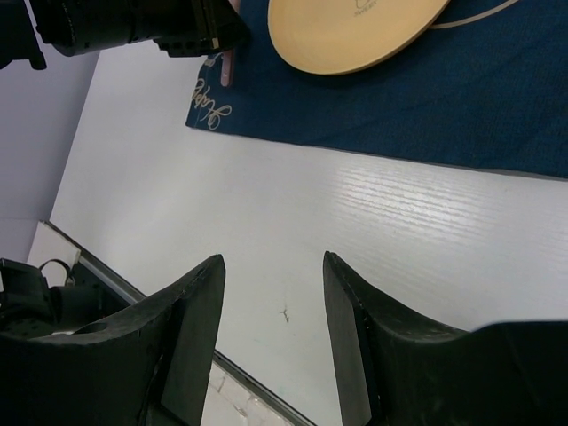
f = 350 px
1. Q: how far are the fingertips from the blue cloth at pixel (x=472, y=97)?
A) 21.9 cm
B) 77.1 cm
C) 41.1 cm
A)
